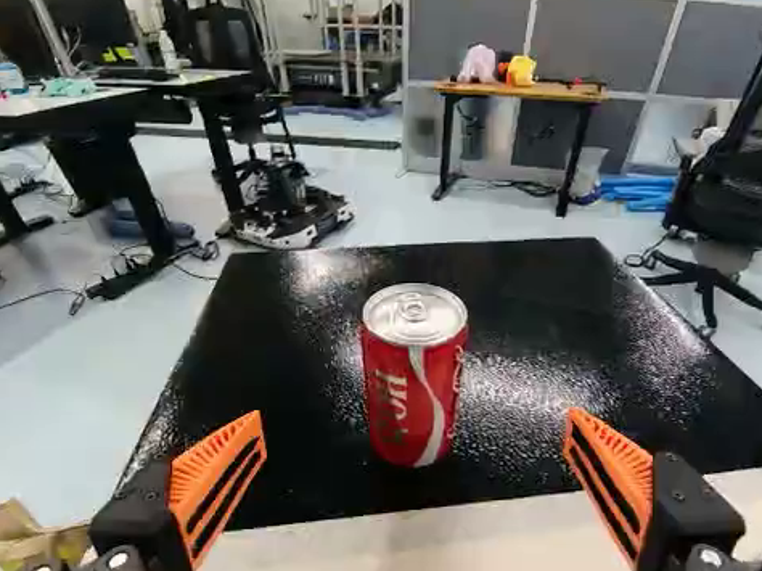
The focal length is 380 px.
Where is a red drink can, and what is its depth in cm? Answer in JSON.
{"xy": [415, 377], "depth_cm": 19.5}
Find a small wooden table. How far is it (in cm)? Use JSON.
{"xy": [523, 90], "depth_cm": 220.4}
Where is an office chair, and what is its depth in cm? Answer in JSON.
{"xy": [761, 177], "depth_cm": 137.7}
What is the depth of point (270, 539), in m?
0.210
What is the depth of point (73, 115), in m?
1.216
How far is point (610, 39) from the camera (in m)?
2.391
